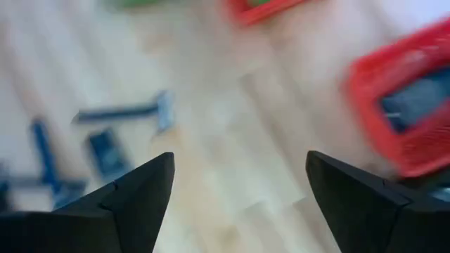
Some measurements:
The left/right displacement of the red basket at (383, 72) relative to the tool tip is 16.5 cm right.
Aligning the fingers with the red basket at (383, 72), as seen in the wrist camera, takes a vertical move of 2.2 cm up.
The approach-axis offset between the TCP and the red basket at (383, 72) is 15.8 cm.
